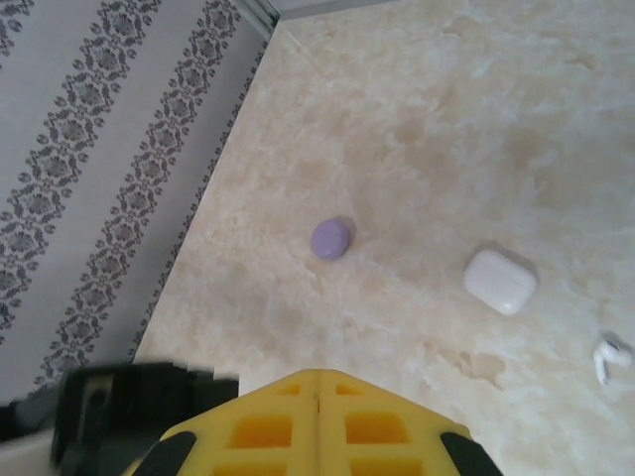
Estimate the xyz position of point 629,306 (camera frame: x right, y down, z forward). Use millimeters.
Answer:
(244, 51, 302)

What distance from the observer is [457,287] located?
1.258 ft

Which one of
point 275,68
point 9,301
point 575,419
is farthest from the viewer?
point 275,68

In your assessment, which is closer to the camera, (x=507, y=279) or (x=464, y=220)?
(x=507, y=279)

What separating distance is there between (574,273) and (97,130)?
0.65 metres

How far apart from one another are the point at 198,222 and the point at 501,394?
51.8 centimetres

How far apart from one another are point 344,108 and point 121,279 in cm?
47.9

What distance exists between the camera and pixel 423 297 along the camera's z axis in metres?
0.40

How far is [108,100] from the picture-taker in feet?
1.97

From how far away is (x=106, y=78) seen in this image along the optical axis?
59.1 cm

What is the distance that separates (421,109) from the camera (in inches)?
18.55

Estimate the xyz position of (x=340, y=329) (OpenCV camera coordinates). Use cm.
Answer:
(2.6, 10.0, 44.4)

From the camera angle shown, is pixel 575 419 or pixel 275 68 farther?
pixel 275 68

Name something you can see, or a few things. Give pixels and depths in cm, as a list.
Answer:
- white case [501,280]: 34.2 cm
- purple case [330,238]: 46.6 cm
- white earbud [608,359]: 29.3 cm

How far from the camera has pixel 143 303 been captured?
726 mm

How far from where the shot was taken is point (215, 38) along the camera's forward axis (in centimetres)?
70.6

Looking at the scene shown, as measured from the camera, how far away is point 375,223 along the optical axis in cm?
46.0

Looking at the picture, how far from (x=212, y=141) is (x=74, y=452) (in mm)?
688
